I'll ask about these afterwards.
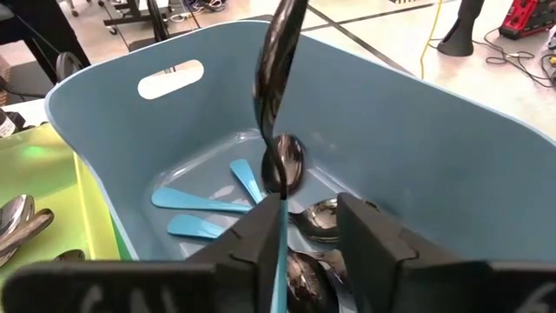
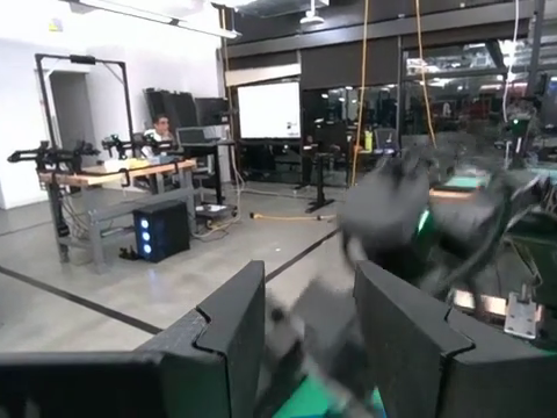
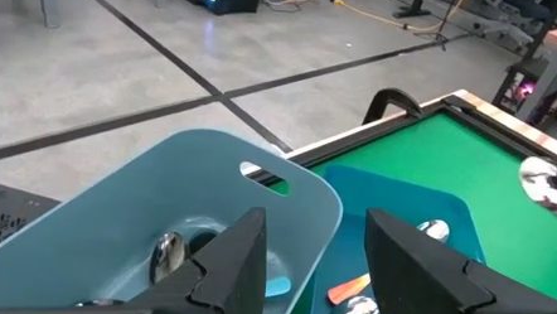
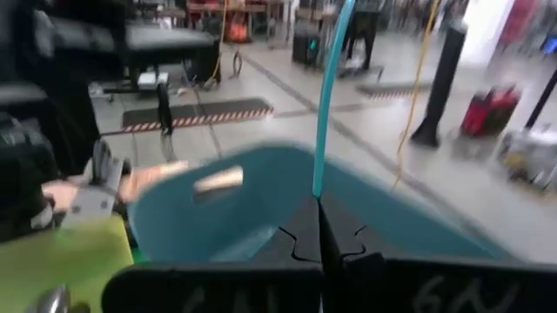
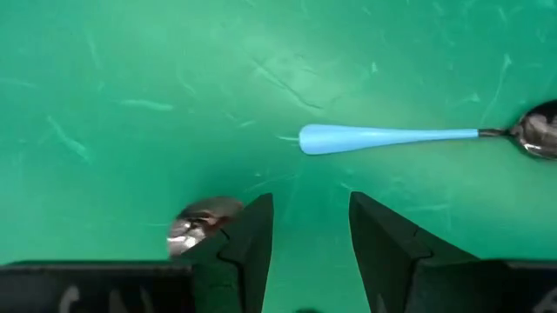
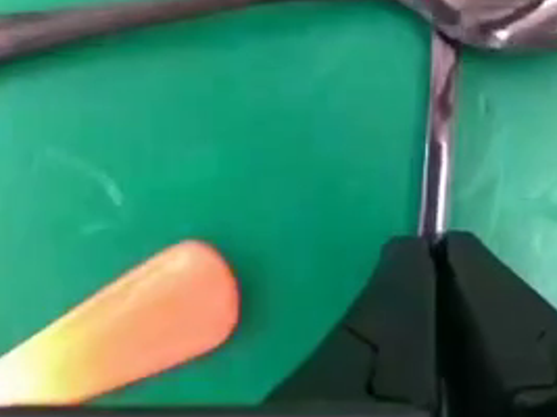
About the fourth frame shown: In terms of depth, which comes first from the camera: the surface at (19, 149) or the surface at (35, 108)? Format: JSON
{"estimate": "surface at (19, 149)"}
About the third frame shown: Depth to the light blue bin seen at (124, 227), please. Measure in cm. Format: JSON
{"estimate_cm": 37.5}
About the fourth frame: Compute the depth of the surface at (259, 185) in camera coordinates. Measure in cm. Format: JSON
{"estimate_cm": 35.3}
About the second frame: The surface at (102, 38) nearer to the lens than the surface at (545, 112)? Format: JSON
{"estimate": false}
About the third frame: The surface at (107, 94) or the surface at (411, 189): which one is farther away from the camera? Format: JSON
{"estimate": "surface at (107, 94)"}
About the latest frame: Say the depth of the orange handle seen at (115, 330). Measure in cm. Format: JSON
{"estimate_cm": 10.3}
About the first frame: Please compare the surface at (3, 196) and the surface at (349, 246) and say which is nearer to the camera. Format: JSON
{"estimate": "surface at (349, 246)"}
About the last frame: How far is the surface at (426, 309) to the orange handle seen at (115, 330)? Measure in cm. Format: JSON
{"estimate_cm": 4.8}
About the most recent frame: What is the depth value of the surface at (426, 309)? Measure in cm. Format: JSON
{"estimate_cm": 7.8}
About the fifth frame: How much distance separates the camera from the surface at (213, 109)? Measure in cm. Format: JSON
{"estimate_cm": 18.9}
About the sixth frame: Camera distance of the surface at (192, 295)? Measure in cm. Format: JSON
{"estimate_cm": 10.2}
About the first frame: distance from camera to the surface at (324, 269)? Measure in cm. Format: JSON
{"estimate_cm": 21.2}
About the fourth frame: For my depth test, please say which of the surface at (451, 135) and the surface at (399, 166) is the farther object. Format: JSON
{"estimate": "surface at (451, 135)"}
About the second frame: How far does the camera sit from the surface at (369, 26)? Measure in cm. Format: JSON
{"estimate_cm": 450.8}
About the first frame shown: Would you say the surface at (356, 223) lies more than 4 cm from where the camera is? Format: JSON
{"estimate": true}
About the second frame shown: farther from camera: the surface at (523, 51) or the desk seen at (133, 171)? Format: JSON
{"estimate": "surface at (523, 51)"}
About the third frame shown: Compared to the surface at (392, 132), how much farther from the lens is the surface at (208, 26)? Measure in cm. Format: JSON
{"estimate_cm": 218.7}
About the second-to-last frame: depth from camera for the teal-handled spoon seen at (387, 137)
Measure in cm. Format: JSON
{"estimate_cm": 17.5}
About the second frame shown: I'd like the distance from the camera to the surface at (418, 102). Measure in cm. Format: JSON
{"estimate_cm": 437.2}
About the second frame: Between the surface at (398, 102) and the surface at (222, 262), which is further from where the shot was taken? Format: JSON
{"estimate": "surface at (398, 102)"}
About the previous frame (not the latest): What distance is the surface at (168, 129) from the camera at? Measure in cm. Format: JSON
{"estimate_cm": 19.2}
